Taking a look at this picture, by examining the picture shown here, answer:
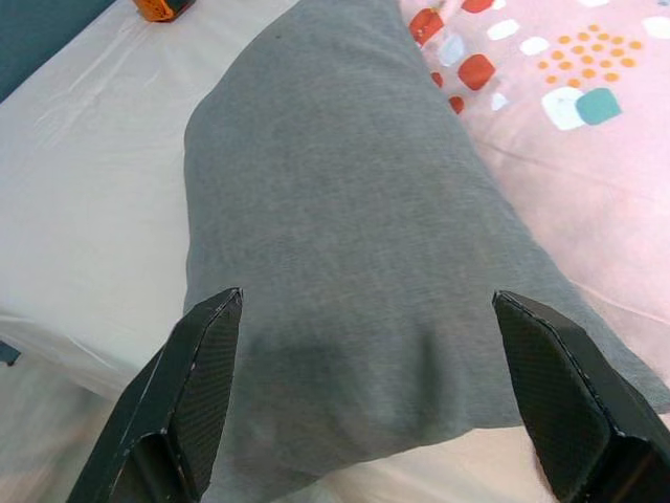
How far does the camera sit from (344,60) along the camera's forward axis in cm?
28.0

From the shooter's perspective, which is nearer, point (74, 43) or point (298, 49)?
point (298, 49)

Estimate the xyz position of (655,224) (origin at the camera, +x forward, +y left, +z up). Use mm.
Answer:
(213, -162, 10)

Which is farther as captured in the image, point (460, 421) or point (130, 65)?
point (130, 65)

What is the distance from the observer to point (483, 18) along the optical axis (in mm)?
328

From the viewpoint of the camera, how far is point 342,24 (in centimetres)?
30.3

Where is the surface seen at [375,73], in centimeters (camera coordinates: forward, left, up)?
(26.9, -2.6, 10.8)

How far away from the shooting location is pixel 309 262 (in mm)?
219

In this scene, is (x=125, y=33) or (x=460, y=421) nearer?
(x=460, y=421)

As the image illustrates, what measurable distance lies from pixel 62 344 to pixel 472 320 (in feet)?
1.31

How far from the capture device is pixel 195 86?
23.76 inches

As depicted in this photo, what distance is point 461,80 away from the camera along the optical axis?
1.046 feet

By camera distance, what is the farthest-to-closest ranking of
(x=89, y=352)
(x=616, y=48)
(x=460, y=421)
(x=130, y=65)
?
1. (x=130, y=65)
2. (x=89, y=352)
3. (x=616, y=48)
4. (x=460, y=421)

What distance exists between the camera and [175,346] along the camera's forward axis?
0.270 feet

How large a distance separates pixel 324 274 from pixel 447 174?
3.16 inches

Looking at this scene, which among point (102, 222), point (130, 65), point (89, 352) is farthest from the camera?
point (130, 65)

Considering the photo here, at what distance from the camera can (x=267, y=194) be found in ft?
0.82

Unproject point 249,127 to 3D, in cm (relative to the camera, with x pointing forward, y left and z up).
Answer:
(28.8, 5.8, 7.9)

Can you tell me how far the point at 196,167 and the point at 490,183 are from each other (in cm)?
21.7

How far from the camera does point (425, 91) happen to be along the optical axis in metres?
0.26

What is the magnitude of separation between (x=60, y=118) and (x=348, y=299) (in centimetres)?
62.6

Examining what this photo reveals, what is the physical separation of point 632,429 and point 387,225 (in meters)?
0.15

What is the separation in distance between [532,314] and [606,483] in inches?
1.36
